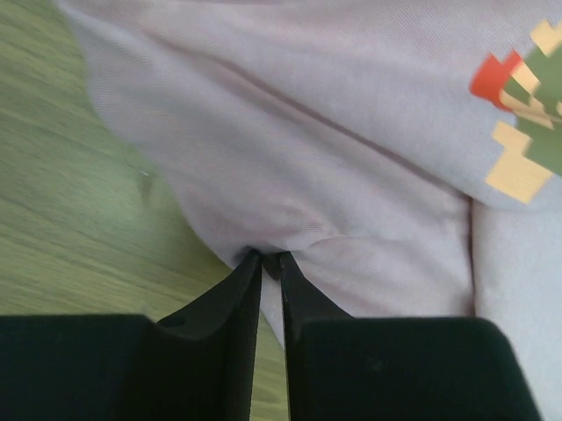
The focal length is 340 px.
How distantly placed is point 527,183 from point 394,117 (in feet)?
0.218

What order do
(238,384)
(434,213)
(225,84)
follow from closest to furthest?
1. (238,384)
2. (225,84)
3. (434,213)

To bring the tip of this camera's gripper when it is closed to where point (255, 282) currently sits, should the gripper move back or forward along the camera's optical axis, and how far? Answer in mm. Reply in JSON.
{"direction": "back", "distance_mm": 26}

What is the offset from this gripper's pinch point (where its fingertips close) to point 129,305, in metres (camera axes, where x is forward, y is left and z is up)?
(0.003, 0.062, -0.022)

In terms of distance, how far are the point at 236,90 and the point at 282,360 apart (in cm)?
13.0

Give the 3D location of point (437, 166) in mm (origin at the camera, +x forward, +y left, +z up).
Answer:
(143, -64, 20)

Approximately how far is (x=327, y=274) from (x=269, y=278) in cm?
2.7

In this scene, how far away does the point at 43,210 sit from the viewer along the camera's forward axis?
5.30 inches

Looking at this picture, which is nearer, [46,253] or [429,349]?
[429,349]

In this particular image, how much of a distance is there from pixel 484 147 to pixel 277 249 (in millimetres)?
96

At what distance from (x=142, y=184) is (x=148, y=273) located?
0.039 m

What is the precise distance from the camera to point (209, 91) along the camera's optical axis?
126mm

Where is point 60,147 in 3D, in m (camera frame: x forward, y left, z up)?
(0.128, 0.084, 0.025)

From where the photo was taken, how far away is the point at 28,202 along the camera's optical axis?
0.436 feet

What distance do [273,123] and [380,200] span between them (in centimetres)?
5.7

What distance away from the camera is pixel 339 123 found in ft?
0.449

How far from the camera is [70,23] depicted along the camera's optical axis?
11.6 centimetres

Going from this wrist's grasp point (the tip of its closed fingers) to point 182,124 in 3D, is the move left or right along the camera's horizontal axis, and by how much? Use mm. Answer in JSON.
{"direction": "left", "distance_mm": 32}

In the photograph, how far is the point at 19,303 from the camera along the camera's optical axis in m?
0.145

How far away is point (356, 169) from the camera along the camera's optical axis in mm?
144

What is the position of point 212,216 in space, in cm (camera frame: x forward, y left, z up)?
(14.5, 3.0, -0.1)

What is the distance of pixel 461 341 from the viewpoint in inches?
1.25

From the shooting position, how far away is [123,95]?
125 mm

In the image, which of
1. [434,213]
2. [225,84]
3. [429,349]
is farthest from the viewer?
[434,213]

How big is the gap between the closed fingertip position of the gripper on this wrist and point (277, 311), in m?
0.031

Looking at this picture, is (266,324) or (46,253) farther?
(266,324)

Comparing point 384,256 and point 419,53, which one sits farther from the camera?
point 384,256
